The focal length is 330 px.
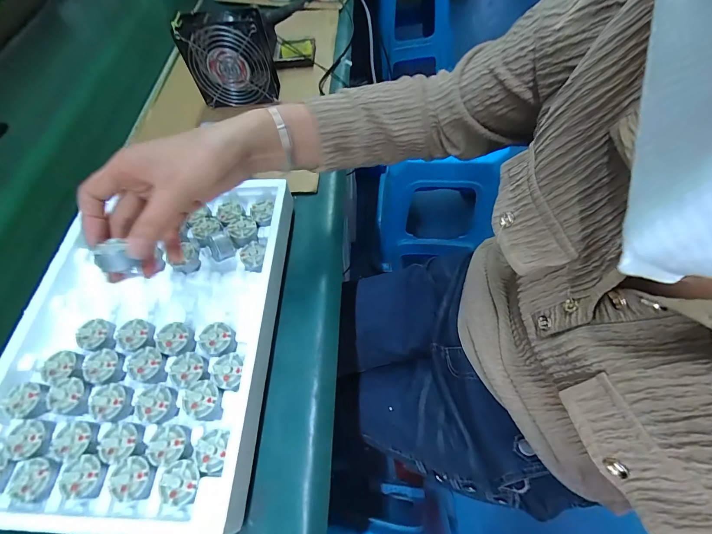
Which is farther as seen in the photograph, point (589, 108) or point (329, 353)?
point (329, 353)

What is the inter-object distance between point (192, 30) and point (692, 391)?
24.46 inches

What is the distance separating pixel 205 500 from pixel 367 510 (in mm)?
649

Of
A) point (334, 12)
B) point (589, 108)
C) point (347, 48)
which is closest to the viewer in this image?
point (589, 108)

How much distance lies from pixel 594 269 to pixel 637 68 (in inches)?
4.92

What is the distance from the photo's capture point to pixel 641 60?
7.42 inches

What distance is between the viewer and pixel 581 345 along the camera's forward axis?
223mm

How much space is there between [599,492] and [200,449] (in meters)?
0.378

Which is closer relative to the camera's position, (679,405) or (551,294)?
(679,405)

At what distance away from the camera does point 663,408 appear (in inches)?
6.88

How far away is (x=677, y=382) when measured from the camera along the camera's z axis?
0.166 metres

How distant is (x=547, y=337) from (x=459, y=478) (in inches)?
10.49

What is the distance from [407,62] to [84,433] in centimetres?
181.7

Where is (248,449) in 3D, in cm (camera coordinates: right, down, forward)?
(-9.4, 16.0, 28.9)

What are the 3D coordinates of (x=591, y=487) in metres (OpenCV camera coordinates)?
(0.232, 0.217, 0.325)

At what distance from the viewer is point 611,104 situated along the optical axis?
20.4cm

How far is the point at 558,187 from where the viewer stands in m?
0.236

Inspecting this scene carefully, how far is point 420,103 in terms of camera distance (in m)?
0.348

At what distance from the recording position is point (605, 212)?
0.737 ft

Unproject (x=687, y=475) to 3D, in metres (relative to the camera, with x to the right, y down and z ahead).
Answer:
(0.173, 0.109, 0.173)

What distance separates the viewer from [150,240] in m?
0.248

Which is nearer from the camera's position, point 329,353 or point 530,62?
point 530,62

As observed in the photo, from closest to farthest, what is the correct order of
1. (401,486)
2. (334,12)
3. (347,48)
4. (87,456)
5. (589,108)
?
(589,108)
(87,456)
(347,48)
(334,12)
(401,486)
